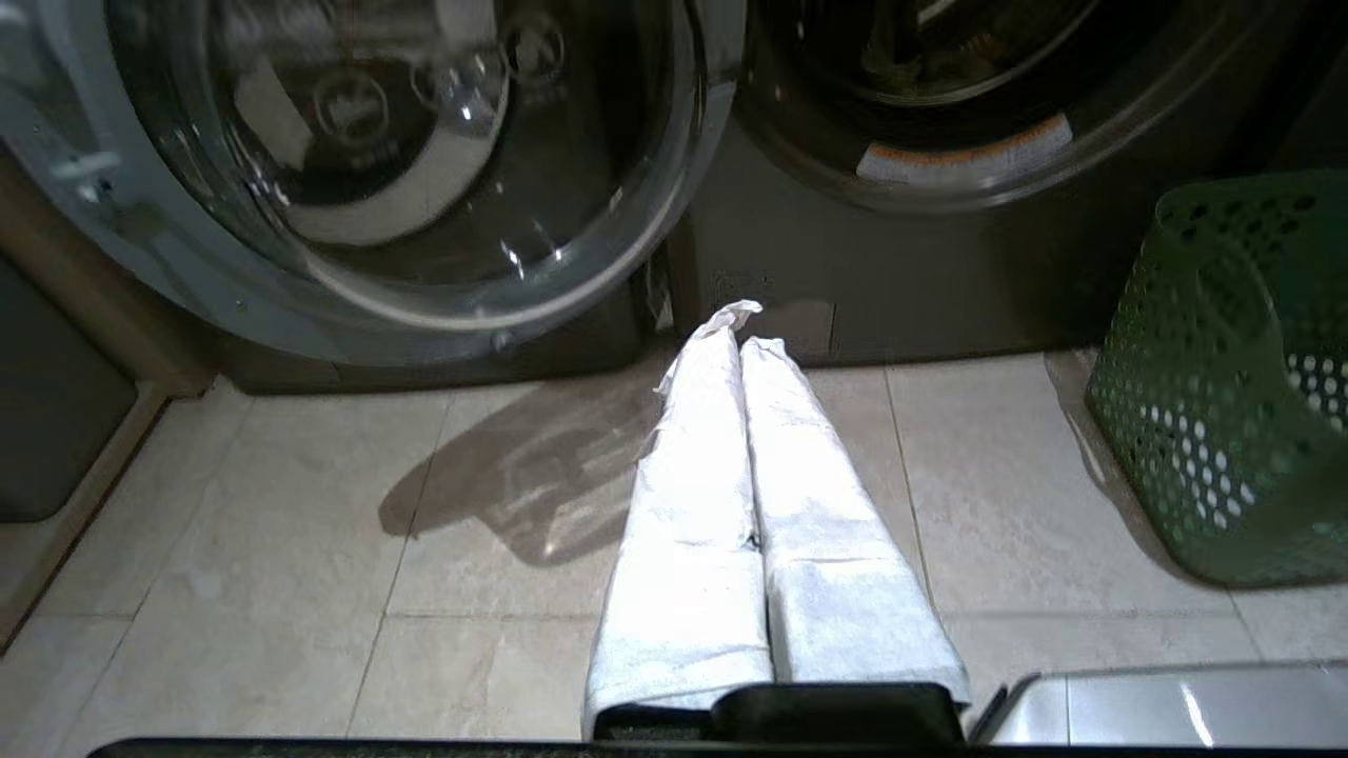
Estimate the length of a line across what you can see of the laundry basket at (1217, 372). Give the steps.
Actual size ~ 45.3 cm
Endpoints: (1217, 182), (1217, 581)
Size in the image = 581 - 182 = 399 px
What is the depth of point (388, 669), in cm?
81.4
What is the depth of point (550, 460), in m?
0.99
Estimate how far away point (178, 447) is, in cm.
105.7
